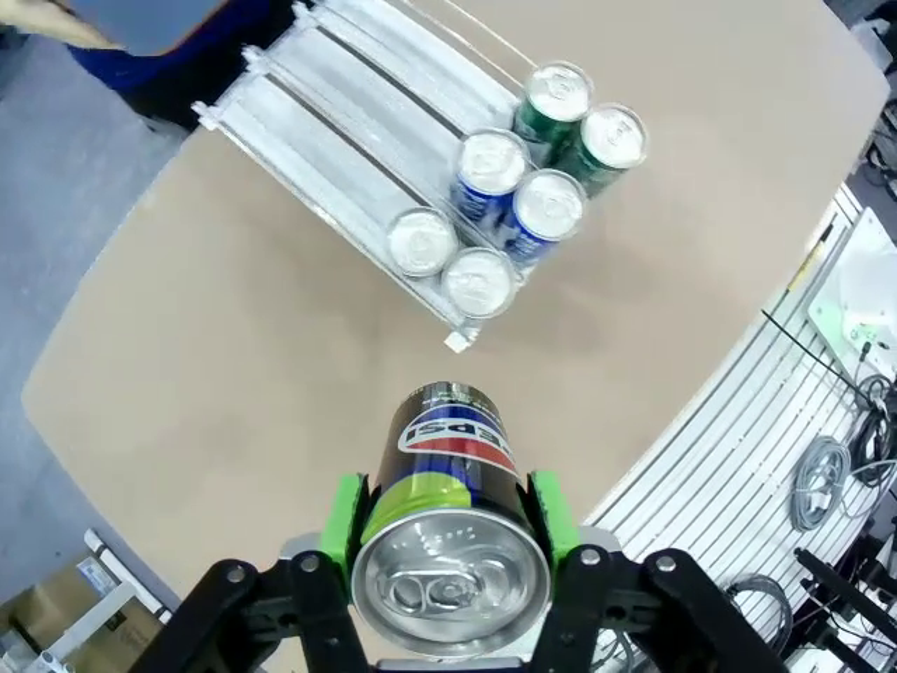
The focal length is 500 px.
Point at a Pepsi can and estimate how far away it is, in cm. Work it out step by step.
Position in the image: (494, 157)
Edges: (457, 162), (513, 190)
Apparent span = √((513 - 457)² + (190 - 162)²) = 63 px
Actual span ≈ 4.5 cm
Distance from the camera = focal length × actual span / apparent span = 500 × 4.5 / 63 = 35.7 cm
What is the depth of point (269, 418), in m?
0.49
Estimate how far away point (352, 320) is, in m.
0.49
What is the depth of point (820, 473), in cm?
62.3
